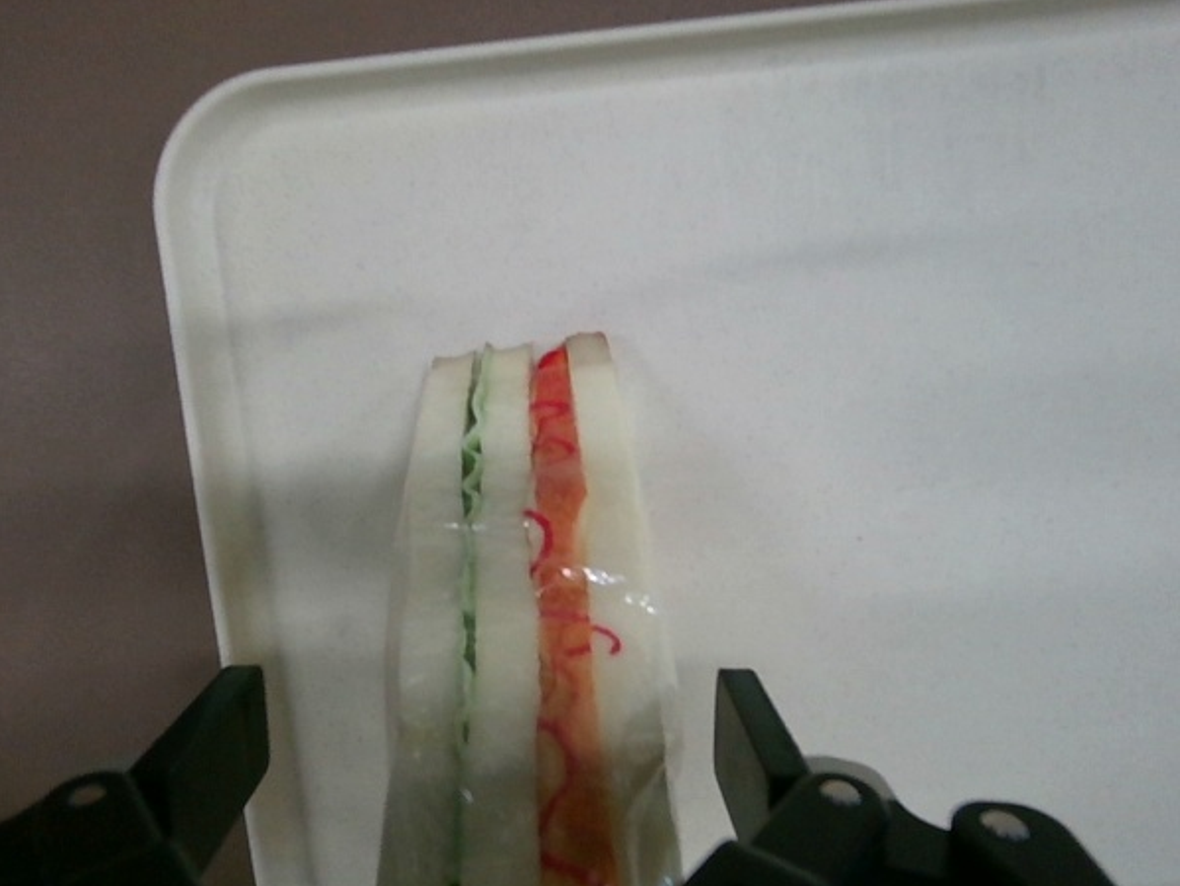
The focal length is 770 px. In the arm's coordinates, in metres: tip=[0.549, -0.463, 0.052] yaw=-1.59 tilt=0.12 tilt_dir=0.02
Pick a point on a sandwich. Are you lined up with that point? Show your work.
Sandwich: pixel (539, 646)
Going straight down, the gripper lands at: (497, 681)
Gap right in the picture: about 0.010 m
Gap up in the picture: about 0.012 m
Picture right, in the arm's axes = (cos(yaw), sin(yaw)) = (cos(-1.59), sin(-1.59)) = (-0.019, -1.000)
Picture up, in the arm's axes = (-sin(yaw), cos(yaw)) = (1.000, -0.019)
Move = gap right * picture right + gap up * picture up = 0.010 * (-0.019, -1.000) + 0.012 * (1.000, -0.019) = (0.012, -0.010) m
New position = tip + move = (0.549, -0.463) + (0.012, -0.010) = (0.561, -0.473) m
Length of the move = sqrt(0.012^2 + (-0.010)^2) = 0.016 m
Lined up (within 0.02 m)? 0.016 < 0.02, so yes
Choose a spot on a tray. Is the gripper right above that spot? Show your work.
Tray: pixel (865, 251)
Going straight down, the gripper lands at: (497, 681)
Gap right in the picture: about 0.097 m
Gap up in the picture: about 0.099 m
Picture right, in the arm's axes = (cos(yaw), sin(yaw)) = (cos(-1.59), sin(-1.59)) = (-0.019, -1.000)
Picture up, in the arm's axes = (-sin(yaw), cos(yaw)) = (1.000, -0.019)
Move = gap right * picture right + gap up * picture up = 0.097 * (-0.019, -1.000) + 0.099 * (1.000, -0.019) = (0.097, -0.099) m
New position = tip + move = (0.549, -0.463) + (0.097, -0.099) = (0.646, -0.562) m
Length of the move = sqrt(0.097^2 + (-0.099)^2) = 0.139 m
Lined up (within 0.02 m)? 0.139 >= 0.02, so no
